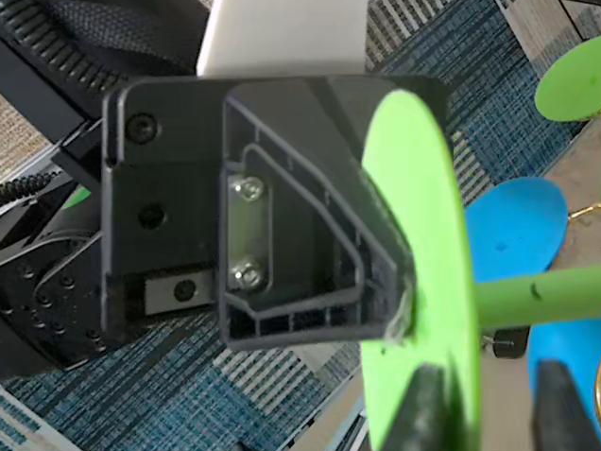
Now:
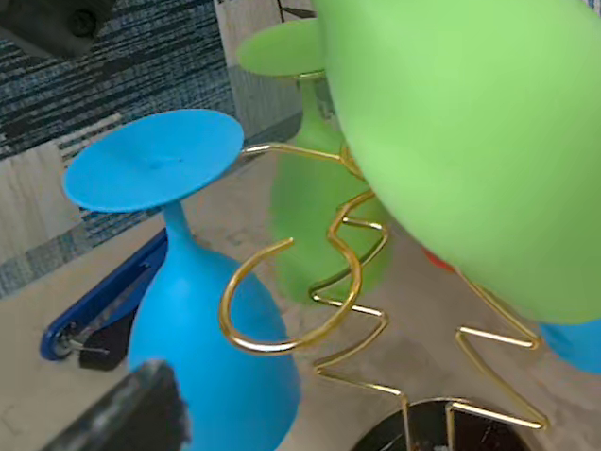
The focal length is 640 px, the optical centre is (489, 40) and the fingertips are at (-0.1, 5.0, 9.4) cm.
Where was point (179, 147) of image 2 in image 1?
[516, 226]
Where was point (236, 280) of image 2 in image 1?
out of view
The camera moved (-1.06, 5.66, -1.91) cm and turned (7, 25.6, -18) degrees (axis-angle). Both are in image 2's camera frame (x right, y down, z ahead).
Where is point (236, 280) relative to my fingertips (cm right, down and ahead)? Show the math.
In image 1: out of view, so can't triangulate
Depth: about 30.5 cm
Right of the camera: about -12.0 cm
Down from the camera: about 10.7 cm
Offset = (right, down, depth) - fingertips = (-12.0, 10.7, 30.5) - (-0.1, 5.0, 9.4) = (-11.9, 5.7, 21.1) cm
Between the fingers? no
